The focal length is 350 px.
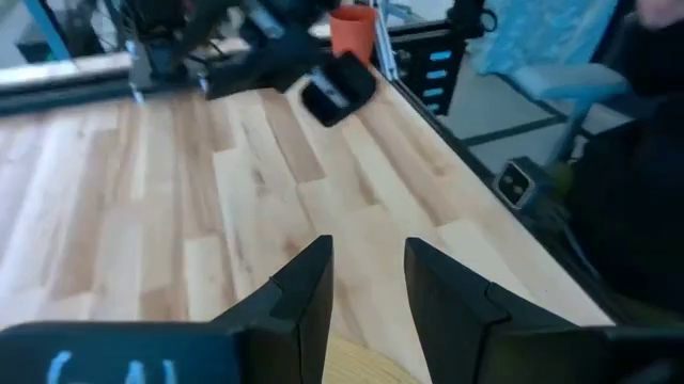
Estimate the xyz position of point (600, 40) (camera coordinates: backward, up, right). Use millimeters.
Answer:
(-2471, 1127, 1845)

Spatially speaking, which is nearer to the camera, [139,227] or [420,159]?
[139,227]

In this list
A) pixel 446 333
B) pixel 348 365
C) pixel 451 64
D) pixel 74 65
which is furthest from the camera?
pixel 451 64

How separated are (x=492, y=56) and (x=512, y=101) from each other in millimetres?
574

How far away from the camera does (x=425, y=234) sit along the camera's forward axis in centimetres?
39.4

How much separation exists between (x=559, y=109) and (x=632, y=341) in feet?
10.110

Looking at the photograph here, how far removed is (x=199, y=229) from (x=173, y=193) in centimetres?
7.6

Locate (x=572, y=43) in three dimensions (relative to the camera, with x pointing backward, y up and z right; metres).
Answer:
(-2.577, 1.151, 1.714)

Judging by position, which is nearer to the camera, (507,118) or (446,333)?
(446,333)

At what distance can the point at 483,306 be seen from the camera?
65 millimetres

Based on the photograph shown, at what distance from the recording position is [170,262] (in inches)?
14.30

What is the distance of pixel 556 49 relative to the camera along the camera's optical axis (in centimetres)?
266.8

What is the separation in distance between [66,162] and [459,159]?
21.57 inches

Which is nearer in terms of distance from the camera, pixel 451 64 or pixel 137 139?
pixel 137 139

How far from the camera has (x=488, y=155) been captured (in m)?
2.175

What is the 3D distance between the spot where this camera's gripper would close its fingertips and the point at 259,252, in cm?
28.7

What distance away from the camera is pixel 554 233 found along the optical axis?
0.381 m

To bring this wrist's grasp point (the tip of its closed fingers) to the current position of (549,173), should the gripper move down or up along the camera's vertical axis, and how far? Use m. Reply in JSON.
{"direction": "up", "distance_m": 0.045}

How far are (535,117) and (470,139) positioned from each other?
618mm

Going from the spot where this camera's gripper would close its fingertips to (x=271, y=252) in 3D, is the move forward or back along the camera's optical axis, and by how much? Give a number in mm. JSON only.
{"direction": "forward", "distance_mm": 265}

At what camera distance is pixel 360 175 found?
0.462 m

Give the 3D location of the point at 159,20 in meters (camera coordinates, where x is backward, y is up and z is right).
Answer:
(-0.535, 0.274, -0.288)

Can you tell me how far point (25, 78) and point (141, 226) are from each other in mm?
482

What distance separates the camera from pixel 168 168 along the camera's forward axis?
469 mm

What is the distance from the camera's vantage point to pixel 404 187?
44.6cm

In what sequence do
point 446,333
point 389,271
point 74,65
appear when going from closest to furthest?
point 446,333 → point 389,271 → point 74,65

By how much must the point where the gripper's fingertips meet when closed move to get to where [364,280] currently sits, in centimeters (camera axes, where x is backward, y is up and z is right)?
(-24.3, -6.7, 1.1)
